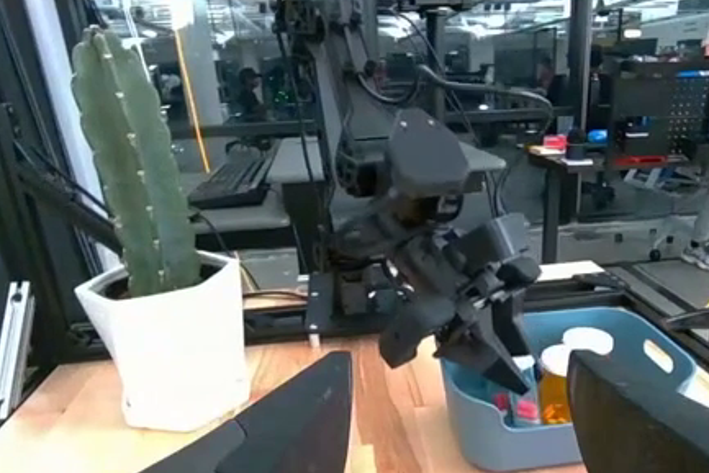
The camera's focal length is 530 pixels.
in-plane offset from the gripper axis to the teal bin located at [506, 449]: 5.9 centimeters right, 21.7 centimeters down.
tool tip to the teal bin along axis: 25.1 centimeters.
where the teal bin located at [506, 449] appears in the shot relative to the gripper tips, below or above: Below.
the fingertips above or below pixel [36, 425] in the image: Above.
